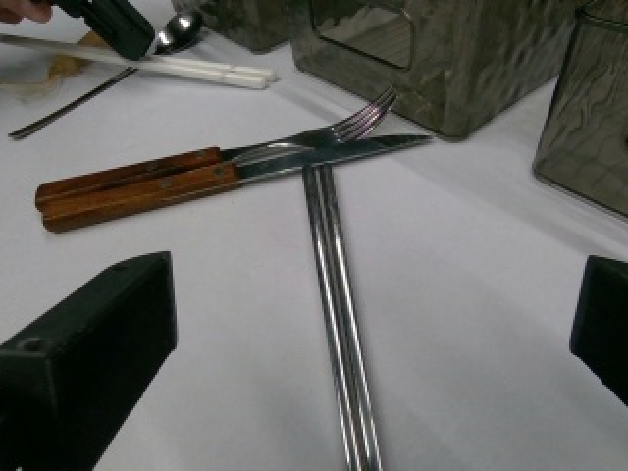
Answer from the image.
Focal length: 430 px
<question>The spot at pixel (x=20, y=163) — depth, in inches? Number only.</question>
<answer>10.6</answer>
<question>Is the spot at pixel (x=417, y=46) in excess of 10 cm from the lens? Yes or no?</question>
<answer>yes</answer>
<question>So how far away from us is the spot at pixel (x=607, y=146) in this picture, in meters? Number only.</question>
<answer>0.175</answer>
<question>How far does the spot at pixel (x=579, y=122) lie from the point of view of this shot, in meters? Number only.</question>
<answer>0.179</answer>
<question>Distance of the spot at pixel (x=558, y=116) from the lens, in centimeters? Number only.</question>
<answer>18.5</answer>
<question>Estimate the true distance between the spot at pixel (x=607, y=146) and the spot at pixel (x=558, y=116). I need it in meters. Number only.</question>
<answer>0.024</answer>
